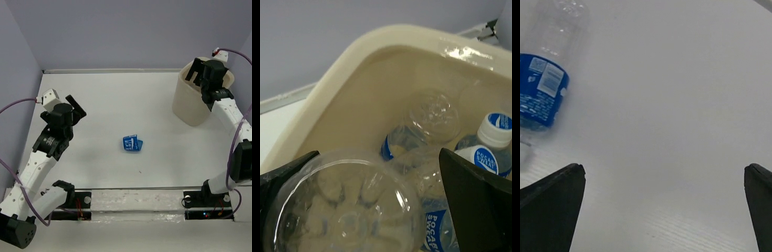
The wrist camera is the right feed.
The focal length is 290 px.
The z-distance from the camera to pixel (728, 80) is 47 cm.
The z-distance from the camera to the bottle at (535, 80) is 32 cm.
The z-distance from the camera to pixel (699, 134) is 42 cm.
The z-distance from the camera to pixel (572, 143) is 37 cm.
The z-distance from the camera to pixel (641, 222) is 37 cm.
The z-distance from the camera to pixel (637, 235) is 36 cm.
